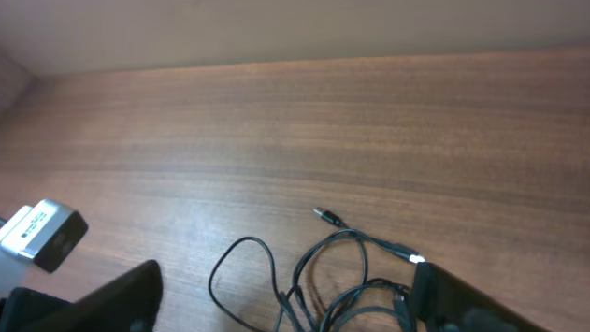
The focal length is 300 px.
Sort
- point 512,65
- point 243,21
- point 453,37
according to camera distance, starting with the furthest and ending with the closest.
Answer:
1. point 243,21
2. point 453,37
3. point 512,65

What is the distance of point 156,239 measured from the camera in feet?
1.338

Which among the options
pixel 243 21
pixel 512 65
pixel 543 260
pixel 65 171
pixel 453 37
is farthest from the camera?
pixel 65 171

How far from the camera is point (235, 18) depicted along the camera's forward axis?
0.495m

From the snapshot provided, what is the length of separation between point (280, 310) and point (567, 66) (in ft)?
1.494

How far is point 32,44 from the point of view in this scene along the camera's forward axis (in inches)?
26.15

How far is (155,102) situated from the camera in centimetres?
57.1

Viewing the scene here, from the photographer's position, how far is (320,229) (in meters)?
0.355

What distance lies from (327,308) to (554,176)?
0.899 feet

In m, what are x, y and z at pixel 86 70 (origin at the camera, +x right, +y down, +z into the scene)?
(-0.495, -0.226, 0.706)

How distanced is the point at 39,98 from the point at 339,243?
78.8cm

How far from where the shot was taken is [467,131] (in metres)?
0.369

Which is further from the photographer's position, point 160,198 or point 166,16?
point 166,16

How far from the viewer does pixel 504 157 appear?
1.119ft

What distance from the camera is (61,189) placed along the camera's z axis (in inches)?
20.28

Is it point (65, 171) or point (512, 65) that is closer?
point (512, 65)

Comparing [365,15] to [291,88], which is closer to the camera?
[365,15]

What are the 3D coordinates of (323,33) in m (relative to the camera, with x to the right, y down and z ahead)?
(0.045, -0.211, 0.480)

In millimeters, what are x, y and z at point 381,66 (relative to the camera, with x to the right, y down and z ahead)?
(132, -152, 464)

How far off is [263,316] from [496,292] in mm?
228

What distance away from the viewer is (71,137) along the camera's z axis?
0.585m

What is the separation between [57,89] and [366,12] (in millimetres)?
719

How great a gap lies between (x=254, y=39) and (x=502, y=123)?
0.394 m
